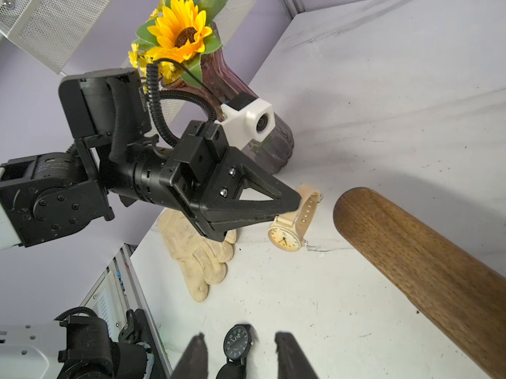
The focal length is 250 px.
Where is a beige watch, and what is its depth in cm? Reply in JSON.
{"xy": [286, 234], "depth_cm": 20.7}
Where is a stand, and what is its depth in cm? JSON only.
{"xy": [447, 280], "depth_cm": 17.3}
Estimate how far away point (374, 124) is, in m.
0.36
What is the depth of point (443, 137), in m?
0.29
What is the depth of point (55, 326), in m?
0.33
